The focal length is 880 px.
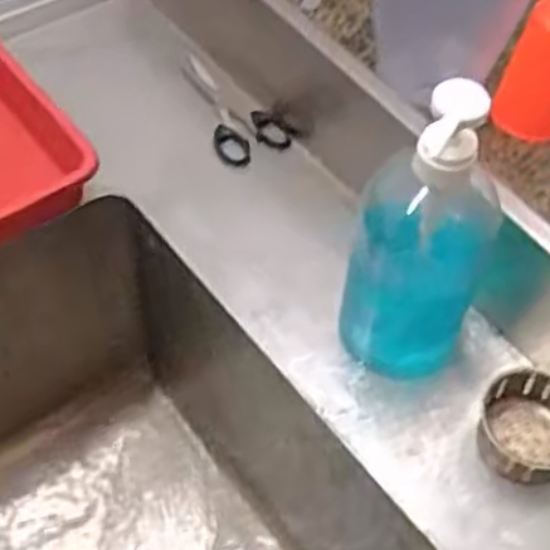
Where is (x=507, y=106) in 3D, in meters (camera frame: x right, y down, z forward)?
(0.198, -0.143, 0.744)

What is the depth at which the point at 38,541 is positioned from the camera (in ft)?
2.909

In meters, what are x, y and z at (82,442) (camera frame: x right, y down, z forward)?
(-0.203, 0.177, 0.938)

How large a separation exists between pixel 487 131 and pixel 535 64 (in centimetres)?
6.8

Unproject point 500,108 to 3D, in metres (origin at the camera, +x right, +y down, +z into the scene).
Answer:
(0.193, -0.142, 0.748)

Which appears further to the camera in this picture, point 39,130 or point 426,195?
point 39,130

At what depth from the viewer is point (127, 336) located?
903 millimetres

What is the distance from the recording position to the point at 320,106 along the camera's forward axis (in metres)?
0.824

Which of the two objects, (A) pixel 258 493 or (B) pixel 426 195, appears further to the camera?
(A) pixel 258 493

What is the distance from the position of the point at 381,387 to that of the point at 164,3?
1.731 ft

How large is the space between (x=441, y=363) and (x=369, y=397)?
6.2 cm

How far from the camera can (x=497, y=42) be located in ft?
2.468

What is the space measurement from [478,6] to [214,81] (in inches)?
10.23

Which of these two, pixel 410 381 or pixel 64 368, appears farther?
pixel 64 368

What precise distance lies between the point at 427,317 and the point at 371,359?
59 millimetres

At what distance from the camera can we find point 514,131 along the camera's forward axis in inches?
29.67

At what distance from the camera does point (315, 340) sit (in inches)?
26.38

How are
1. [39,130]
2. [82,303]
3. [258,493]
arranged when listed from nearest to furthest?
[39,130], [82,303], [258,493]

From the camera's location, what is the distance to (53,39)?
0.878 meters

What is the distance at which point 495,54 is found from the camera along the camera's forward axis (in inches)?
30.04

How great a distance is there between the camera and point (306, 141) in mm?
806

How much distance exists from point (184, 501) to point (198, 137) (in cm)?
37.4

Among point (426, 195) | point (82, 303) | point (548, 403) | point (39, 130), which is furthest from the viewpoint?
point (82, 303)
